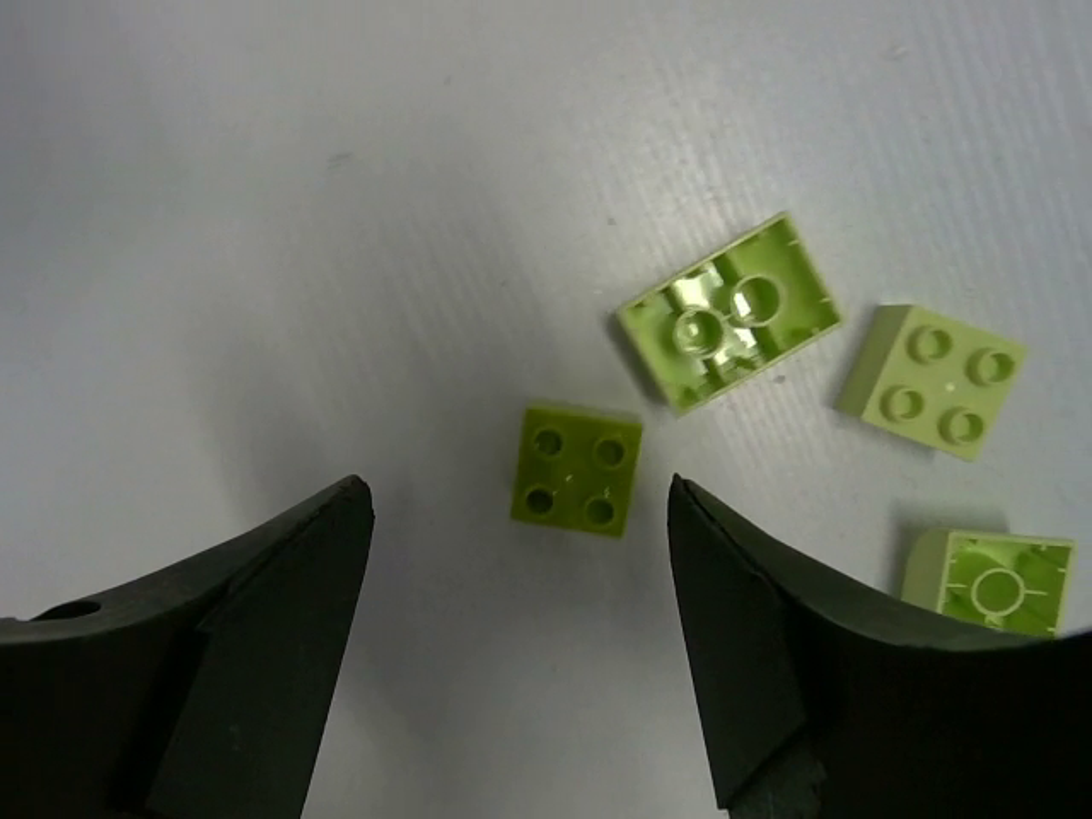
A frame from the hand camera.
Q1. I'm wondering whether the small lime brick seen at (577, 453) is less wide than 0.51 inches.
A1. No.

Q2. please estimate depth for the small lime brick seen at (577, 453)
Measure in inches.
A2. 6.9 inches.

